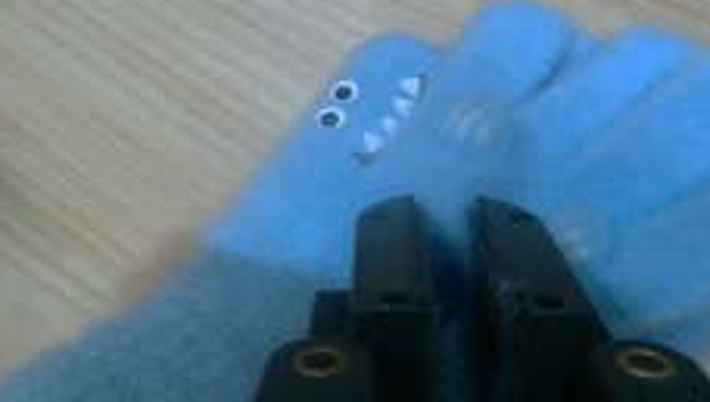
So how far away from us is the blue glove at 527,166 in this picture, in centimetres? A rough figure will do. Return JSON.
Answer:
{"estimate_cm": 11}
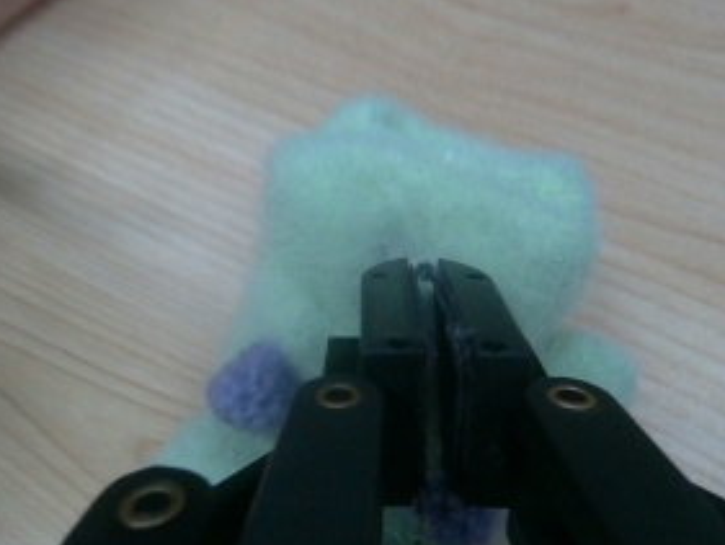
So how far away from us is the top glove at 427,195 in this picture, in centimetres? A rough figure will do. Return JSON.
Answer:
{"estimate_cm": 10}
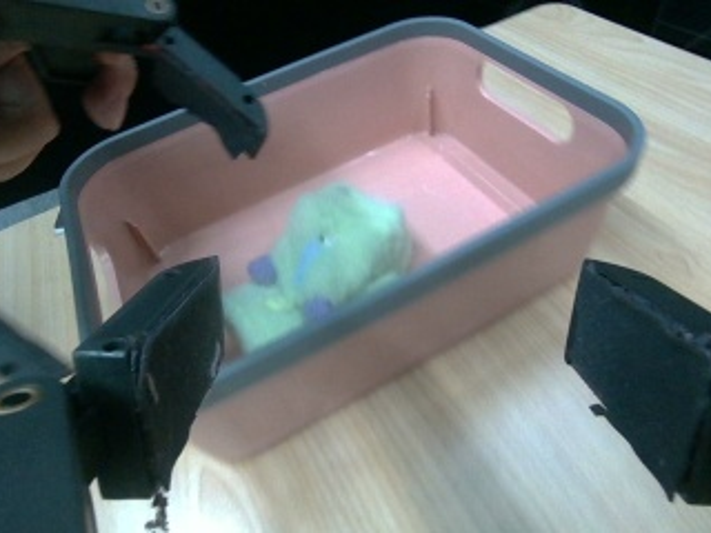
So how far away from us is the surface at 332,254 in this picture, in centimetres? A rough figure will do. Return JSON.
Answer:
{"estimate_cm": 25}
